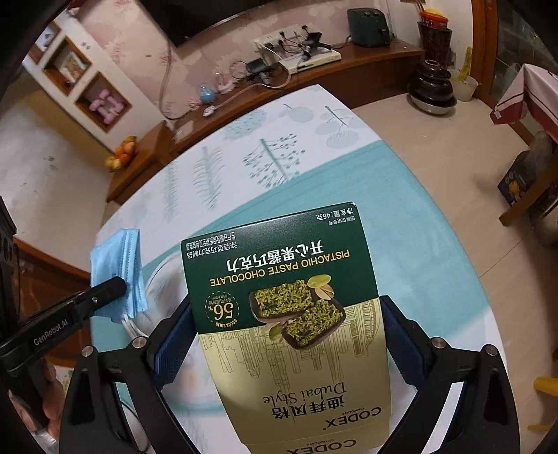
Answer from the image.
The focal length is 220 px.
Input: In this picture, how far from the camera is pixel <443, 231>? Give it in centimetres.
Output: approximately 17.6 centimetres
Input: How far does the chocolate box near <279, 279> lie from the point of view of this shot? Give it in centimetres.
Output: approximately 9.7 centimetres
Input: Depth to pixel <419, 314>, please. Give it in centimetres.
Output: approximately 15.6 centimetres
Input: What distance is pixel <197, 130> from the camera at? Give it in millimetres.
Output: approximately 1024 millimetres
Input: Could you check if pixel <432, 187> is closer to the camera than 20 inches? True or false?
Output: false
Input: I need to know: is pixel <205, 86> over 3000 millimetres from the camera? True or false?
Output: false
